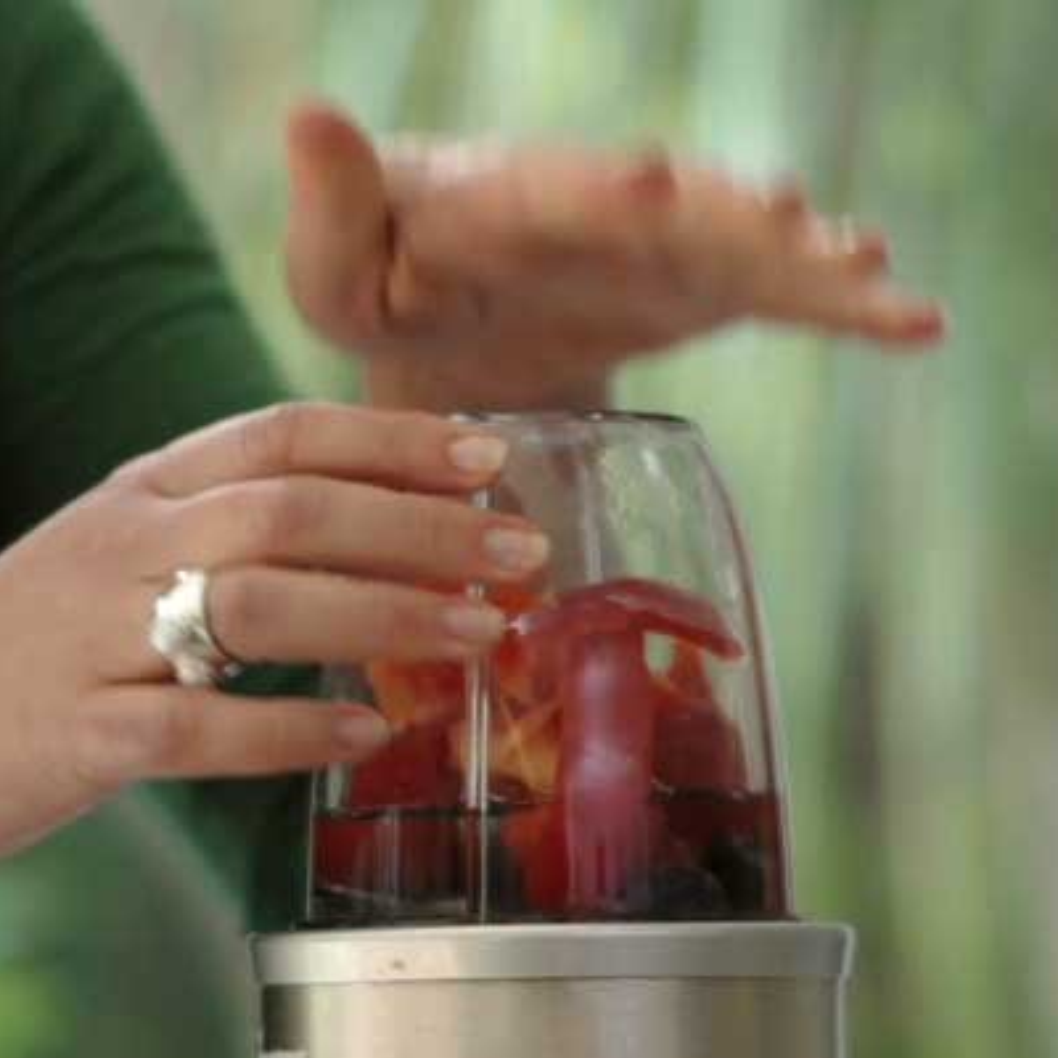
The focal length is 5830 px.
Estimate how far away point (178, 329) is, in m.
1.69
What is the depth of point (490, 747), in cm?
140.1
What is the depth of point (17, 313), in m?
1.71
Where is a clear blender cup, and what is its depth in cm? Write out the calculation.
Pixel: (575, 712)
Endpoints: (469, 921), (710, 450)
Size in pixels = √((710 - 469)² + (921 - 450)²) = 529 px
Physical size ≈ 12.8 cm
Distance from the camera = focal length · physical size / size in pixels = 5830 · 12.8 / 529 = 141.1 cm
